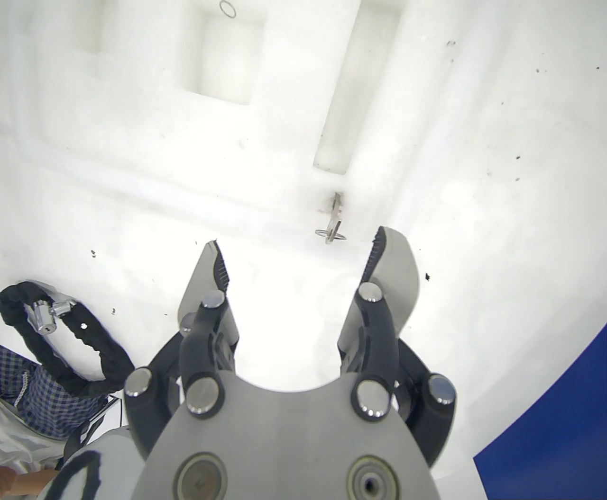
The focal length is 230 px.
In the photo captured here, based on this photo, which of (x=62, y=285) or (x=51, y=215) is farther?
(x=62, y=285)

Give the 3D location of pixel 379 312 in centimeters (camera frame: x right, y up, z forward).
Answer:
(3.0, -2.5, 7.8)

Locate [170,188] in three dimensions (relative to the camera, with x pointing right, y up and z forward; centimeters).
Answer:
(-8.7, 3.9, 16.1)

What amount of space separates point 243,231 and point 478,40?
0.203 meters

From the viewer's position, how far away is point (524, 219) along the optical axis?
161 mm

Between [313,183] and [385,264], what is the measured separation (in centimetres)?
7.8

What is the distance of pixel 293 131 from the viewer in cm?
13.9

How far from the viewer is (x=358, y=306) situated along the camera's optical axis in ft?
0.264

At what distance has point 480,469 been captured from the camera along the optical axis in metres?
0.283

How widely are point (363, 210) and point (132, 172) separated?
164 mm

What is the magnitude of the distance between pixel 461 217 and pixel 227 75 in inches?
7.65

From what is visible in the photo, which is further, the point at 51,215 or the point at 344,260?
the point at 51,215

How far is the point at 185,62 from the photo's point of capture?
13.4 cm

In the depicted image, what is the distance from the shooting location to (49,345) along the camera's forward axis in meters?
0.343

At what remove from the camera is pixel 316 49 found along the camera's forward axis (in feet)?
0.395

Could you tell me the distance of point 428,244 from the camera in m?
0.183

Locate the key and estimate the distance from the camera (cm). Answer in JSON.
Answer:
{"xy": [334, 219], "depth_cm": 14.8}

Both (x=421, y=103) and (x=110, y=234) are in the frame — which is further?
(x=110, y=234)
